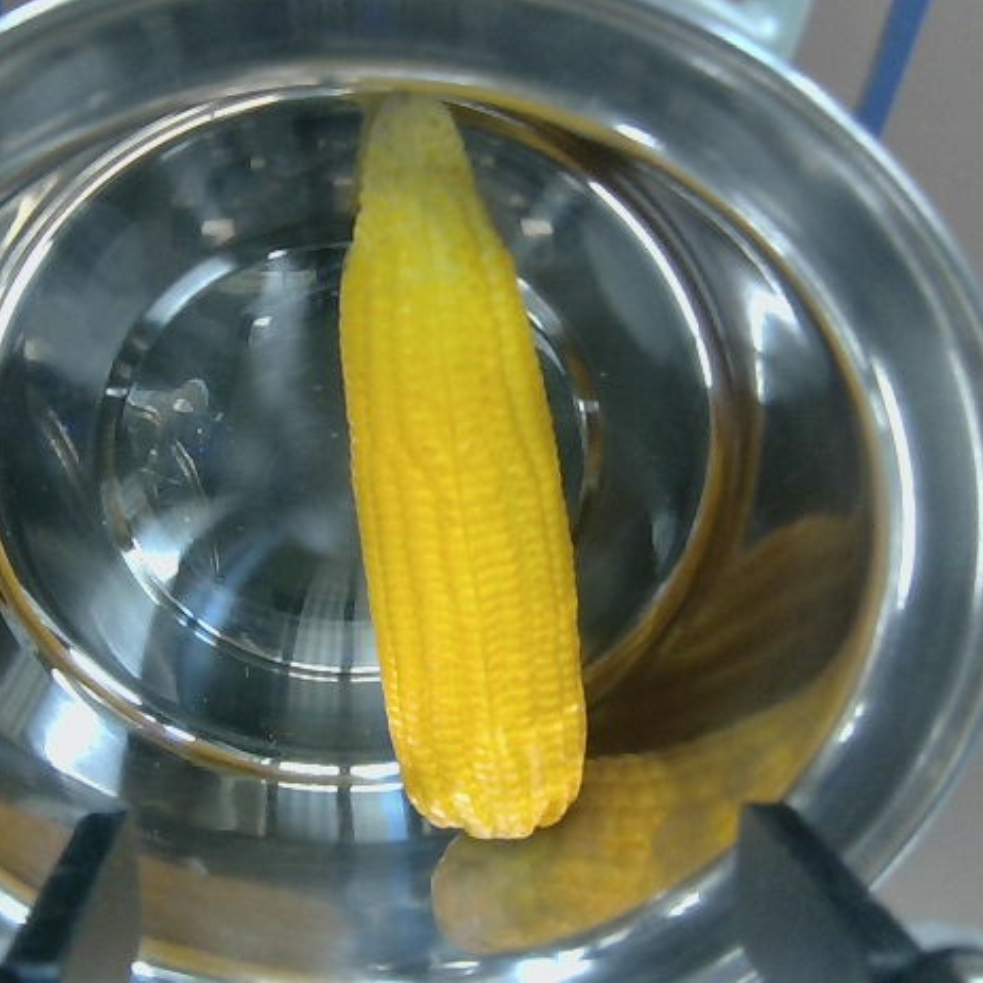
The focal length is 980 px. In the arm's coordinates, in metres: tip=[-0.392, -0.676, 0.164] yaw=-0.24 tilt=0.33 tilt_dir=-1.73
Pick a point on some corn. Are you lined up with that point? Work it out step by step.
Corn: at (466, 542)
Going straight down, the gripper lands at: (396, 593)
Offset right in the picture ≈ 0.015 m
Offset up in the picture ≈ 0.014 m
Picture right, in the arm's axes = (cos(yaw), sin(yaw)) = (cos(-0.24), sin(-0.24)) = (0.971, -0.238)
Picture up, in the arm's axes = (-sin(yaw), cos(yaw)) = (0.238, 0.971)
Move = offset right × picture right + offset up × picture up = 0.015 × (0.971, -0.238) + 0.014 × (0.238, 0.971) = (0.018, 0.010) m
New position = tip + move = (-0.392, -0.676) + (0.018, 0.010) = (-0.374, -0.666) m
Distance to move = √(0.018² + 0.010²) = 0.021 m
Lined up (within 0.02 m)? 0.021 ≥ 0.02, so no
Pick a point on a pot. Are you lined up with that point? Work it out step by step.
Pot: at (18, 559)
Going straight down, the gripper lands at: (396, 593)
Offset right in the picture ≈ -0.097 m
Offset up in the picture ≈ -0.008 m (measured in the arm's xy plane; from this camera angle, the point appears above the landing spot)
Picture right, in the arm's axes = (cos(yaw), sin(yaw)) = (cos(-0.24), sin(-0.24)) = (0.971, -0.238)
Picture up, in the arm's axes = (-sin(yaw), cos(yaw)) = (0.238, 0.971)
Move = offset right × picture right + offset up × picture up = -0.097 × (0.971, -0.238) + (-0.008) × (0.238, 0.971) = (-0.096, 0.015) m
New position = tip + move = (-0.392, -0.676) + (-0.096, 0.015) = (-0.488, -0.661) m
Distance to move = √((-0.096)² + 0.015²) = 0.097 m
Lined up (within 0.02 m)? 0.097 ≥ 0.02, so no
